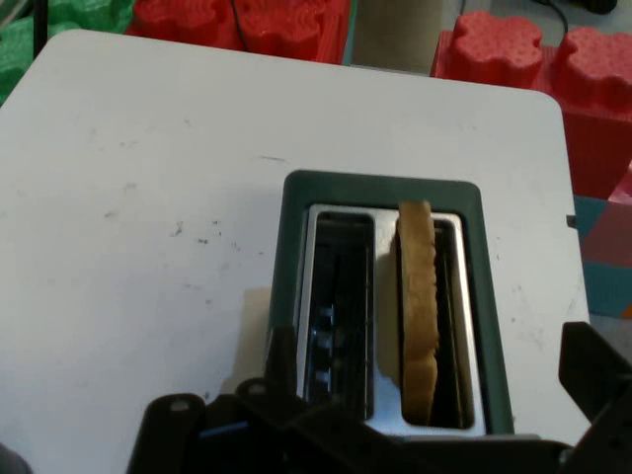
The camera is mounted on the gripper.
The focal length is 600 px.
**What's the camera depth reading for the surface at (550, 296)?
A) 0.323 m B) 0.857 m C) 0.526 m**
C) 0.526 m

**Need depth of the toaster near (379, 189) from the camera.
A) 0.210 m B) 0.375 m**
B) 0.375 m

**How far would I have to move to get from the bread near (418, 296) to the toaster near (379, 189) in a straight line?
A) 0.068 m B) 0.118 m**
B) 0.118 m

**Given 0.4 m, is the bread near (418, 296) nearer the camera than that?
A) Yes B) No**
A) Yes

